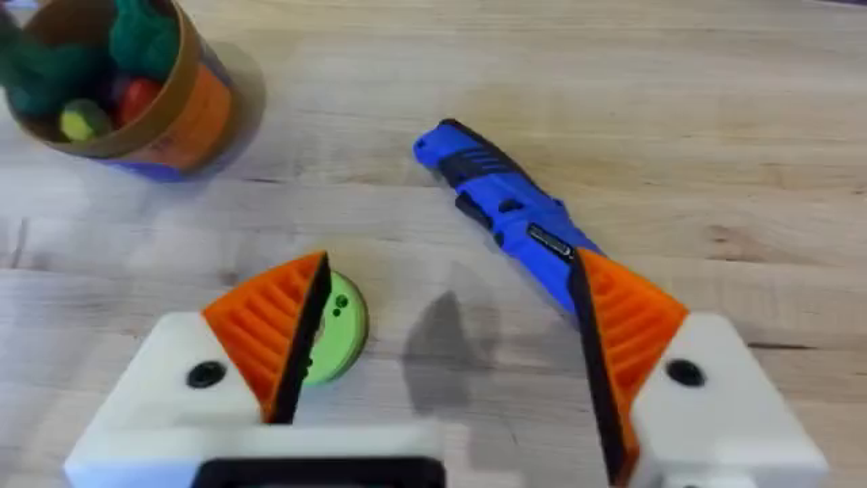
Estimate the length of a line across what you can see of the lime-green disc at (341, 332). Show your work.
True size ≈ 6.8 cm
Opposite edges: (330, 379), (353, 286)
Size in the image = √((353 - 330)² + (379 - 286)²) = 96 px
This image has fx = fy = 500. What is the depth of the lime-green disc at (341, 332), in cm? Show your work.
Depth = focal length · true size / size in the image = 500 · 6.8 / 96 = 35.4 cm
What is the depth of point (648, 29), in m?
0.410
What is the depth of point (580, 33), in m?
0.417
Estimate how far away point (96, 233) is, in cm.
42.4
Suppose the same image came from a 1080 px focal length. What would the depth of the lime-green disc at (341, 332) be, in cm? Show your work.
Depth = focal length · true size / size in the image = 1080 · 6.8 / 96 = 76.5 cm
